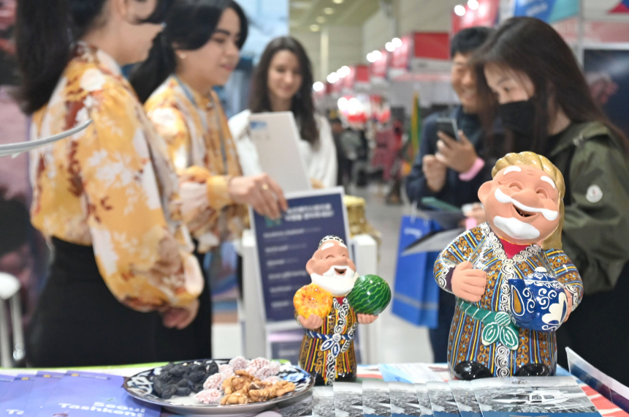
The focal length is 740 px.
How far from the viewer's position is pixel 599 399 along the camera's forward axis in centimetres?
116

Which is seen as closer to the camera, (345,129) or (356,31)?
(345,129)

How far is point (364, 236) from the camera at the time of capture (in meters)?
2.74

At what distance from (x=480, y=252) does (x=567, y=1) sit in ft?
18.9

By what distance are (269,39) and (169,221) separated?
256cm

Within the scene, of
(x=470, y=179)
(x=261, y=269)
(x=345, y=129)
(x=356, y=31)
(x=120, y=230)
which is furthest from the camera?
(x=356, y=31)

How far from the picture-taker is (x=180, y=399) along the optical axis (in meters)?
1.12

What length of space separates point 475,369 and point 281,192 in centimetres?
105

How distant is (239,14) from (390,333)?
8.71ft

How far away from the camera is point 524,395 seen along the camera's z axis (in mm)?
1052

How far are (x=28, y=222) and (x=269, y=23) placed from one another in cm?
170

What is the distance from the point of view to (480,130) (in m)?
2.97

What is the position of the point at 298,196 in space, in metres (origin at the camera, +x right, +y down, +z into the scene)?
(-0.05, -0.04, 2.28)

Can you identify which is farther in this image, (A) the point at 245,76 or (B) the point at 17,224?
(A) the point at 245,76

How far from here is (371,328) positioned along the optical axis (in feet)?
8.94

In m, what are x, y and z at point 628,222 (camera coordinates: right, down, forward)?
(0.67, 0.03, 1.62)

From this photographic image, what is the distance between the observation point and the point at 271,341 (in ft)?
8.42

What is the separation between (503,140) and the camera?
7.02 feet

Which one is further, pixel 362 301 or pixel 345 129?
pixel 345 129

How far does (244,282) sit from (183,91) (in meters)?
0.73

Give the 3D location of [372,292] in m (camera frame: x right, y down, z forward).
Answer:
(0.09, 0.13, 1.17)

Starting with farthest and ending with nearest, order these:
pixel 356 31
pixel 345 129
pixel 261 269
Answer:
pixel 356 31 > pixel 345 129 > pixel 261 269

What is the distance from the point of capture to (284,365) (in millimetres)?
1224
